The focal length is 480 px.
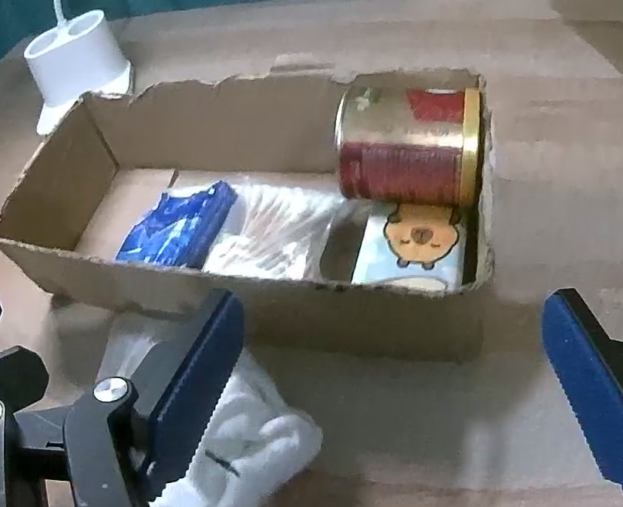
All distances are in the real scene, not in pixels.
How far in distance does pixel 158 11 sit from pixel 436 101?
47.8 centimetres

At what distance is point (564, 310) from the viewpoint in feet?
0.320

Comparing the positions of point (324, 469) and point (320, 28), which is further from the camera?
point (320, 28)

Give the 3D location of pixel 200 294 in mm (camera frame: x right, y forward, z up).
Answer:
(-45, 191, -18)

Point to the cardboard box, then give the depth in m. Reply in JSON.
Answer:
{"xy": [277, 302], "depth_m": 0.178}

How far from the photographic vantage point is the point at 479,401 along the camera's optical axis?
0.187 m

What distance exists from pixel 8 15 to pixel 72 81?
35.6 centimetres

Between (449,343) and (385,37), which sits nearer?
(449,343)

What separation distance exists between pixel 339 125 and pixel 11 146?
38.5cm

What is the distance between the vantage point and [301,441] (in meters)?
0.173

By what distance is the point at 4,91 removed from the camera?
0.501 metres

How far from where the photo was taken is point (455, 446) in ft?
0.586

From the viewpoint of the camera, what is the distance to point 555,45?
1.041 ft

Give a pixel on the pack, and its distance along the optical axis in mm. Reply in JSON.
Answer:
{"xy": [417, 244], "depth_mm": 204}

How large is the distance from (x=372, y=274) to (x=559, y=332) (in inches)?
4.25

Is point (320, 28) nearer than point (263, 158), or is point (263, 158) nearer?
point (263, 158)

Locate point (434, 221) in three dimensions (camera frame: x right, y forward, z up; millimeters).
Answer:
(55, 210, 14)

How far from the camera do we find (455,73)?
0.692ft

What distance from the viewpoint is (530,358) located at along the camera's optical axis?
0.191m
